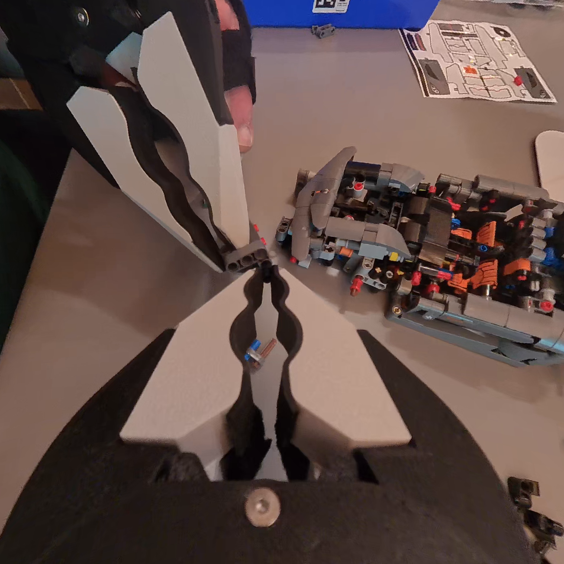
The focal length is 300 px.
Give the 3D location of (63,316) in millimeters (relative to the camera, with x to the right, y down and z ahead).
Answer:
(-146, 24, 189)

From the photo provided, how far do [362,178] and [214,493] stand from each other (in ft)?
0.73

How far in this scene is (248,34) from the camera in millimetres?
150

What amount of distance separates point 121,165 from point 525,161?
0.37 metres

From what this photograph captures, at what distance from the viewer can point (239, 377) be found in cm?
7.6

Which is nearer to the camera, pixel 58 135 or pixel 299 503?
pixel 299 503

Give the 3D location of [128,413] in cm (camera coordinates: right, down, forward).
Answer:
(-3.5, 3.0, 6.4)

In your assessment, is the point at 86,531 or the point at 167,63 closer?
the point at 86,531

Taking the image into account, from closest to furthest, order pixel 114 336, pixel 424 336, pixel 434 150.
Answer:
1. pixel 114 336
2. pixel 424 336
3. pixel 434 150

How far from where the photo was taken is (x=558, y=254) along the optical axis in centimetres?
19.3

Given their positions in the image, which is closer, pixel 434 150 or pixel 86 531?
pixel 86 531

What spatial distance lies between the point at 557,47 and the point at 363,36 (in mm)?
264

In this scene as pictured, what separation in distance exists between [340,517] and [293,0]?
17.71 inches

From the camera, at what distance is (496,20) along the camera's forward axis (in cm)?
43.9

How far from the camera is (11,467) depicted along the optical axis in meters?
0.15

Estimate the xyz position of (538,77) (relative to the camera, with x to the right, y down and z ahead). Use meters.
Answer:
(0.302, -0.239, 0.391)

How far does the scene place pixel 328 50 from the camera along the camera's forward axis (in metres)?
0.36

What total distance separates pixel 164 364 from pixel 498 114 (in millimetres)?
431

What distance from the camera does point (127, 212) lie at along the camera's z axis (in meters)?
0.23

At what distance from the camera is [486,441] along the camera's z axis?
0.20 meters

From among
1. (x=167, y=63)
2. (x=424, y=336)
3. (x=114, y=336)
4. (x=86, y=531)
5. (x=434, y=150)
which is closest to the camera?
(x=86, y=531)

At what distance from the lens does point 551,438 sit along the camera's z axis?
204 mm

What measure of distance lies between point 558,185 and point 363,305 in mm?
244
